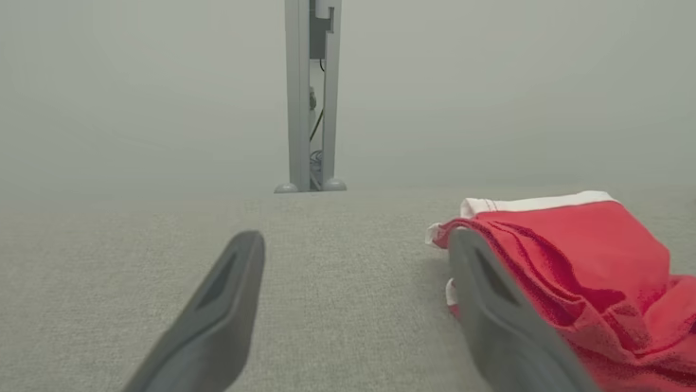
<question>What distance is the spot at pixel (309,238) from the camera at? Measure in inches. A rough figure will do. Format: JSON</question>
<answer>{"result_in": 14}</answer>
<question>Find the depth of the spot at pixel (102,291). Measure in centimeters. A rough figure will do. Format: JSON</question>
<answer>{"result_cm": 30}</answer>
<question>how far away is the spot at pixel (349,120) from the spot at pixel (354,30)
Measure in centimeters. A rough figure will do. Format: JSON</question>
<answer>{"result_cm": 13}</answer>
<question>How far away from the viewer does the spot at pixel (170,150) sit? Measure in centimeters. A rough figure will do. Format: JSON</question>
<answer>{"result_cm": 71}</answer>
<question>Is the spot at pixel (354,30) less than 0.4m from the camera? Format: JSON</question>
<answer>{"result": false}</answer>
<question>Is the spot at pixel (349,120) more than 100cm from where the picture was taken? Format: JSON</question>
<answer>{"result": false}</answer>
